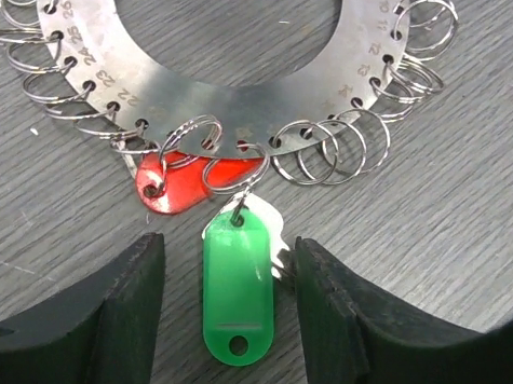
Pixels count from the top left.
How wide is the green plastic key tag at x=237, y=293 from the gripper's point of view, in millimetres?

22mm

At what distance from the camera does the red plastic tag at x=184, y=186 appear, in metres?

0.155m

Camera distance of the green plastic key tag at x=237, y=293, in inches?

5.7in

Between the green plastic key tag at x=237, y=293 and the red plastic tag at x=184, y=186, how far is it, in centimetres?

3.9cm

